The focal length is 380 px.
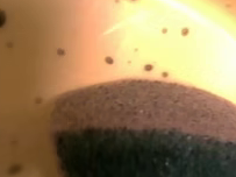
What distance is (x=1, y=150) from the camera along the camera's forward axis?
84 mm

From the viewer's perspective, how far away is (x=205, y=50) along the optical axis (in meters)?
0.09

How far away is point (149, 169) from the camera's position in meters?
0.07

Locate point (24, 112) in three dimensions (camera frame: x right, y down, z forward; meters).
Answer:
(-0.020, 0.005, 0.084)

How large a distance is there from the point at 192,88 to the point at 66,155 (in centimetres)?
3.4

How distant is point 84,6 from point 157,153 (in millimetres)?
34

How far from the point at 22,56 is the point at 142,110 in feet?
0.09

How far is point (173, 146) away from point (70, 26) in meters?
0.03

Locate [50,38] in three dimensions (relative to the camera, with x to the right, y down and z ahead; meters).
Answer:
(-0.014, -0.010, 0.082)

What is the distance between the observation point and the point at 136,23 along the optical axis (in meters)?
0.09

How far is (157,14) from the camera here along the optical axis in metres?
0.09

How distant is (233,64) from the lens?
90mm

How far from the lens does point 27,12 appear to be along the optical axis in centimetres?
7.9

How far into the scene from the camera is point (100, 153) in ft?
0.23

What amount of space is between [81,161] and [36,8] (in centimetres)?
3.2

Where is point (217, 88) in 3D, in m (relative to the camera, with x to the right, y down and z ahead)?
(0.025, 0.000, 0.092)

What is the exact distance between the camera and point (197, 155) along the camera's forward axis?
0.07m

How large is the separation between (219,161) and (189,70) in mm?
26
